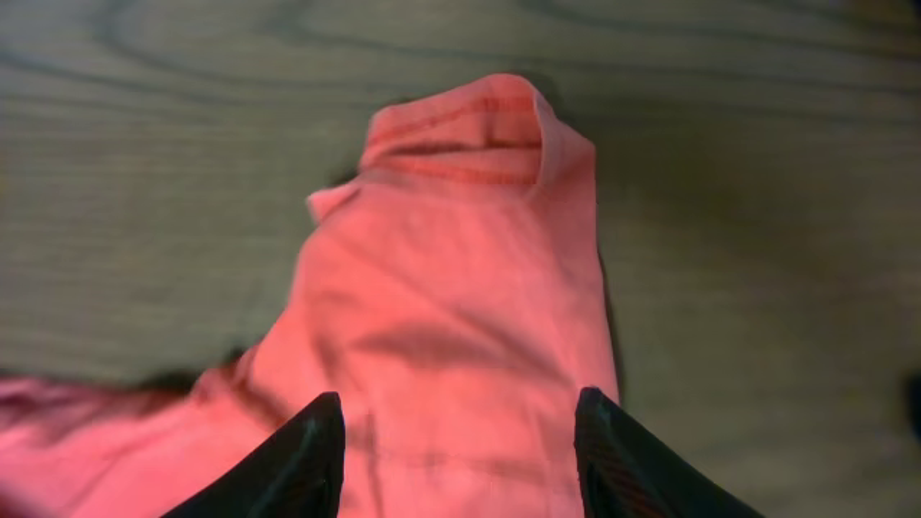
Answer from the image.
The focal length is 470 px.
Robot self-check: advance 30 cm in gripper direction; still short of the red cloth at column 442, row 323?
no
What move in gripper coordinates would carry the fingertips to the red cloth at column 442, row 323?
0.7 cm left / 5.3 cm down / 12.2 cm forward
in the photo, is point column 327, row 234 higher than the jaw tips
yes
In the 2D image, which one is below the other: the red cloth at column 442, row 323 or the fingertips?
the fingertips
